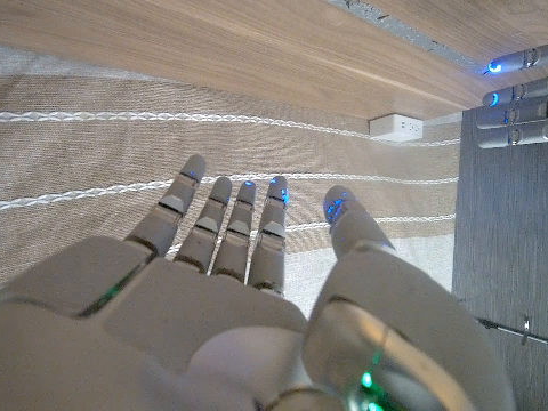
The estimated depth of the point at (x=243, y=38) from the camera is 0.325 m.
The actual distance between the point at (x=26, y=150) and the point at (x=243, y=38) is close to 0.320 m.
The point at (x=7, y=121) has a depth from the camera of 0.305 m.
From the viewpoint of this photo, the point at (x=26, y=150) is 0.316 m away.
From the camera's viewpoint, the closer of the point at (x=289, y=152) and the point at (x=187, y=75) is the point at (x=187, y=75).
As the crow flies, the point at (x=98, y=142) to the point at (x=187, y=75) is 0.167 m.
